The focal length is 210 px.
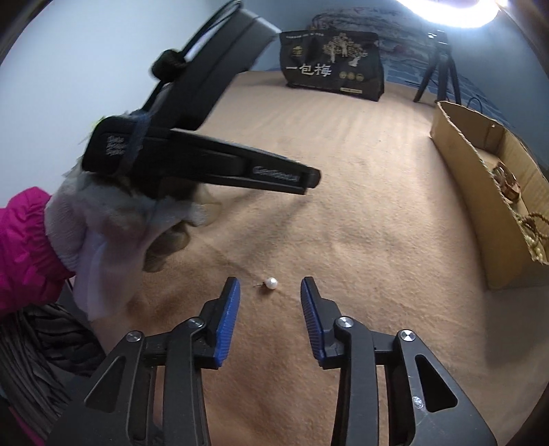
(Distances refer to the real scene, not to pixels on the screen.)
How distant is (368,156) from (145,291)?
28.7 centimetres

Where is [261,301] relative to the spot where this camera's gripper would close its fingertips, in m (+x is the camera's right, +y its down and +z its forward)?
(-0.007, 0.019, 0.023)

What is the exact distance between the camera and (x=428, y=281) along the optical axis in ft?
0.42

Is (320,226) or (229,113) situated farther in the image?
(229,113)

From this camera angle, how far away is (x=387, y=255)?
0.15 meters

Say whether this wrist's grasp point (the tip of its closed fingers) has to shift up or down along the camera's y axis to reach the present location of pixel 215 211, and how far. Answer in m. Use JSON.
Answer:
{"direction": "up", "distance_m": 0.048}

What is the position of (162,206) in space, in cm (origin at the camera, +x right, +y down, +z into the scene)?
(-5.8, -1.2, 10.3)

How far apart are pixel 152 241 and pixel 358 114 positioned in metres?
0.34

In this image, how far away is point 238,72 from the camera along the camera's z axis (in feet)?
0.26

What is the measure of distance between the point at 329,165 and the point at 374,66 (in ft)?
0.90

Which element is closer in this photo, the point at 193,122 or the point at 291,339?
the point at 193,122

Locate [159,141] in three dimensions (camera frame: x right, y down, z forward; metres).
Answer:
(-0.046, -0.036, 0.075)

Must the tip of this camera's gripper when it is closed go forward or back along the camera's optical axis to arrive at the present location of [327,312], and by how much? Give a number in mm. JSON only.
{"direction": "back", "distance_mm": 45}

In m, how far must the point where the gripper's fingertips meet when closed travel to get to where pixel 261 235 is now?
0.07

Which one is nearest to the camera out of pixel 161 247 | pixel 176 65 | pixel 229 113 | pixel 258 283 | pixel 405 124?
pixel 176 65

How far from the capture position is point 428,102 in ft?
1.04

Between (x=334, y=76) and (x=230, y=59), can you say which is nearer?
(x=230, y=59)

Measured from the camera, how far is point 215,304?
94 mm

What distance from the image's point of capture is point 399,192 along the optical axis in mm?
183

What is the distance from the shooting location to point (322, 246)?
0.553 ft

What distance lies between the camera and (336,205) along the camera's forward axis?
18.9 cm

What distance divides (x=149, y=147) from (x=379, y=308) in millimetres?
167

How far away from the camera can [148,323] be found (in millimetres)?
156

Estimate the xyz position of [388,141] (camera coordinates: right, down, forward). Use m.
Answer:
(0.161, -0.117, 0.236)

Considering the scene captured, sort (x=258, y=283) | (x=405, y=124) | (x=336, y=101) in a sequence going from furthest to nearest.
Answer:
(x=336, y=101), (x=405, y=124), (x=258, y=283)

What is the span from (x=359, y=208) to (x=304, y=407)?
0.17 meters

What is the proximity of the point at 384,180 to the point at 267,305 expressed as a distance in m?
0.17
